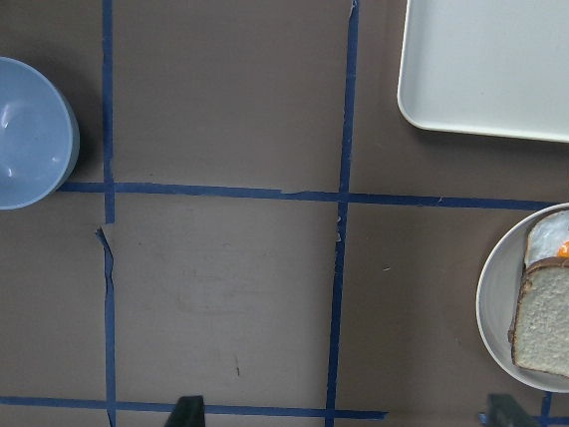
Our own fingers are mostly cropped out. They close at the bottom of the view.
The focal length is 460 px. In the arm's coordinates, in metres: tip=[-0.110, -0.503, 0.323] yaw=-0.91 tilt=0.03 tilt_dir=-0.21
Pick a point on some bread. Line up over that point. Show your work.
Bread: pixel (565, 291)
Spot straight below the gripper: (313, 266)
Offset right in the image ≈ 0.239 m
Offset up in the image ≈ -0.024 m
Image right, in the arm's axes = (cos(yaw), sin(yaw)) = (cos(-0.91), sin(-0.91)) = (0.614, -0.790)
Image up, in the arm's axes = (-sin(yaw), cos(yaw)) = (0.790, 0.614)
Move = offset right · image right + offset up · image up = 0.239 · (0.614, -0.790) + (-0.024) · (0.790, 0.614) = (0.128, -0.204) m
Goal = tip + move = (-0.110, -0.503) + (0.128, -0.204) = (0.018, -0.707) m
Distance to move = √(0.128² + (-0.204)²) = 0.241 m
Lined up to begin with (within 0.02 m)? 0.241 ≥ 0.02, so no
